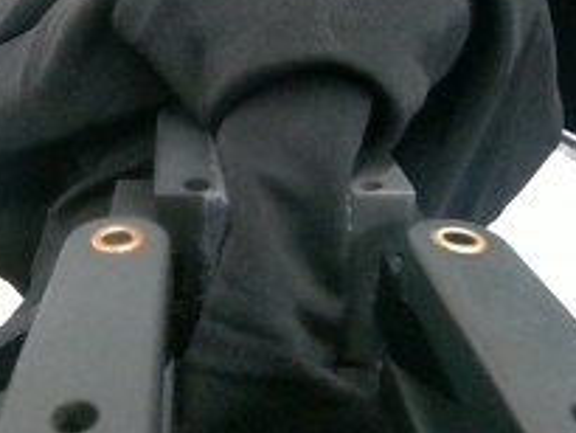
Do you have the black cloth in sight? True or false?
True
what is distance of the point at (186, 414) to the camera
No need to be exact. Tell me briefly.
That's 3 inches.
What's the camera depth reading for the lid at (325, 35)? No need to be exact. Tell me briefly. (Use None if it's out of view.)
None
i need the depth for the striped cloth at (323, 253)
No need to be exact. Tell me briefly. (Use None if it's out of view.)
None
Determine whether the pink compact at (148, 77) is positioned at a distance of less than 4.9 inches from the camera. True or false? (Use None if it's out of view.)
None
